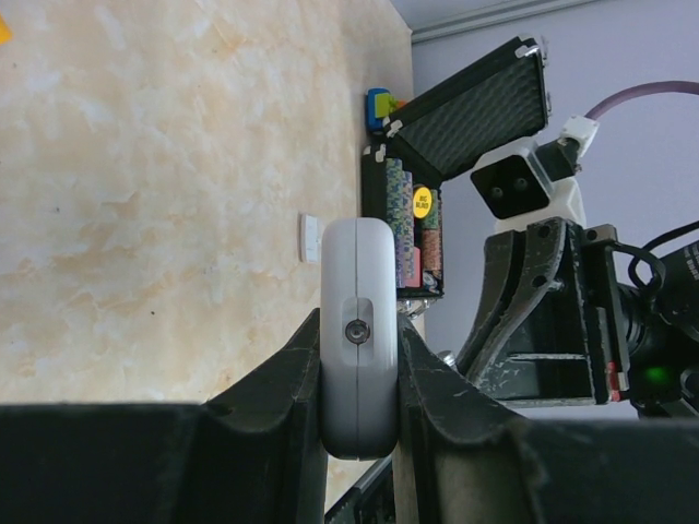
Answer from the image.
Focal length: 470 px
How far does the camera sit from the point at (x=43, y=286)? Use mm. About 244 millimeters
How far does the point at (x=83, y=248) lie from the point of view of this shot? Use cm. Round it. About 27 centimeters
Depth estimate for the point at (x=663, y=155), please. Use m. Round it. About 0.76 meters
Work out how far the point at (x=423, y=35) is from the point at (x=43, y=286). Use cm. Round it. About 86 centimeters
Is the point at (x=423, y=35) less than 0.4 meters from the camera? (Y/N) N
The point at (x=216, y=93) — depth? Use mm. About 375 millimeters
